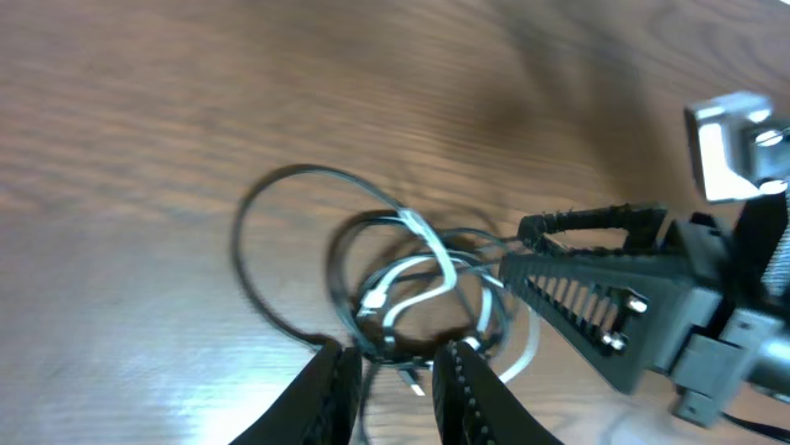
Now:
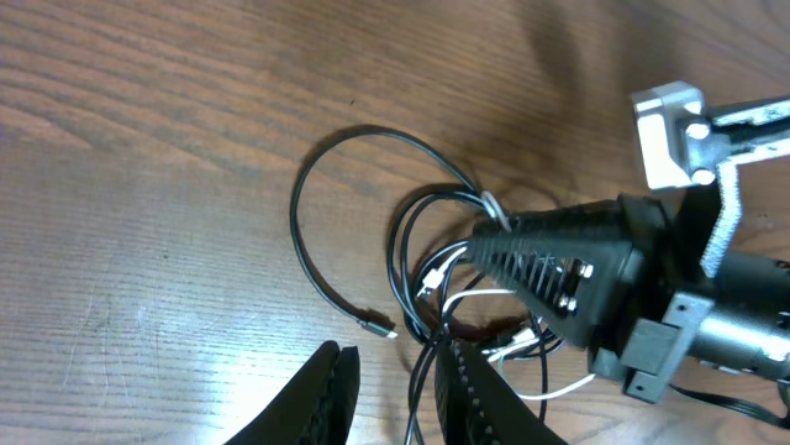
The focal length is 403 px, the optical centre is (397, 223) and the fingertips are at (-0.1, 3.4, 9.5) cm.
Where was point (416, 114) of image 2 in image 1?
[344, 151]
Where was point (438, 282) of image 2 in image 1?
[382, 302]
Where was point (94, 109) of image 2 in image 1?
[40, 173]
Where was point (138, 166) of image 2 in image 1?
[84, 221]
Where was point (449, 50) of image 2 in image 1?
[370, 92]
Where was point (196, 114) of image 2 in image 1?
[137, 169]
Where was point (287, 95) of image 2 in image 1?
[222, 144]
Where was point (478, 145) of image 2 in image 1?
[405, 173]
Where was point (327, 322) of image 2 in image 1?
[277, 349]
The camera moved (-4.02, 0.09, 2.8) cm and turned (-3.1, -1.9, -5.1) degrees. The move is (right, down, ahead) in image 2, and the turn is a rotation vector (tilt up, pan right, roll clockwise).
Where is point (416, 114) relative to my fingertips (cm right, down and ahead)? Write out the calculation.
In image 1: (344, 151)
Lens distortion: small
Without the rotation = (344, 151) rotated by (3.1, 1.9, 5.1) degrees = (365, 125)
Parallax in x = 365 - 416 = -51 px
Pixels from centre = 365 - 397 = -32 px
Depth = (focal length * move right - pixels from centre * move ahead) / parallax = (403 * (-4.02) - (-32) * 2.8) / (-51) = (-1620.06 - (-89.6)) / (-51) = -1530.46 / (-51) = 30.0 cm
Right of the camera = (x - centre x) * depth / focal length = (416 - 397) * 30.0 / 403 = 1.4 cm
Down from the camera = (y - centre y) * depth / focal length = (114 - 223) * 30.0 / 403 = -8.1 cm
Offset = (right, down, depth) - fingertips = (1.4, -8.1, 30.0) - (-0.1, 3.4, 9.5) = (1.5, -11.5, 20.5) cm
Between the fingers? no
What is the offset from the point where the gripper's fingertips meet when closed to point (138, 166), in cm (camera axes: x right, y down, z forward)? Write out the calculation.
In image 1: (84, 221)
Lens distortion: small
Without the rotation = (84, 221) rotated by (3.1, 1.9, 5.1) degrees = (106, 173)
Parallax in x = 106 - 138 = -32 px
Pixels from centre = 106 - 397 = -291 px
Depth = (focal length * move right - pixels from centre * move ahead) / parallax = (403 * (-4.02) - (-291) * 2.8) / (-32) = (-1620.06 - (-814.8)) / (-32) = -805.26 / (-32) = 25.2 cm
Right of the camera: about -16.4 cm
Down from the camera: about -3.6 cm
Offset = (right, down, depth) - fingertips = (-16.4, -3.6, 25.2) - (-0.1, 3.4, 9.5) = (-16.3, -7.0, 15.7) cm
Between the fingers? no
